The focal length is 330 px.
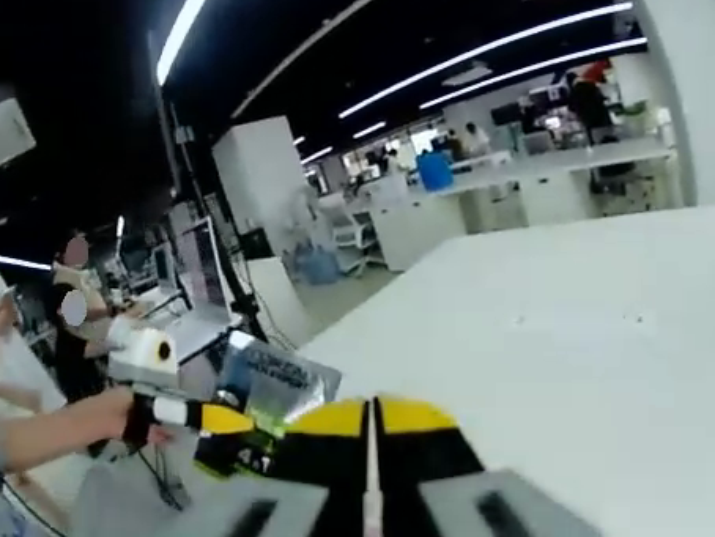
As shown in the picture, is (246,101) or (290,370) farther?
(246,101)

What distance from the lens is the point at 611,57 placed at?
10.310 ft

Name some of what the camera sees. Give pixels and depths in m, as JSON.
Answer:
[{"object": "paper roll", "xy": [155, 350], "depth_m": 0.303}, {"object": "white table", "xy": [630, 329], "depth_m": 0.378}]

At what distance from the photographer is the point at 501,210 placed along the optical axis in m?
3.507

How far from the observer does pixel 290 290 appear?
7.702 ft

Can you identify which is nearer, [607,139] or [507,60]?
[607,139]

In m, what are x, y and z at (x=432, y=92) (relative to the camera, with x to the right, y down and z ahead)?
(1.292, -3.092, 5.124)

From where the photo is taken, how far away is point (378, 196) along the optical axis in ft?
11.036

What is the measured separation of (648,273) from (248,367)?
70.6 centimetres

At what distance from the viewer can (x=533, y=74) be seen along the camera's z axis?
4.100 m

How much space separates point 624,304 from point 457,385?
332 mm

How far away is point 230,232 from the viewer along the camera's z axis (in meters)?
5.223

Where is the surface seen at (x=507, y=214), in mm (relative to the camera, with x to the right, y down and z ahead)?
(1686, -590, 3418)

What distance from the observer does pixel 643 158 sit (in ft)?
4.855

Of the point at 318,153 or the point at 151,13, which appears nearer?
the point at 151,13

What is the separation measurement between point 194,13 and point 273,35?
1.437 meters

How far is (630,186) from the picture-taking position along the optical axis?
7.166 ft

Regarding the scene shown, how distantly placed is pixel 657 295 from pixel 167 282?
192.8cm
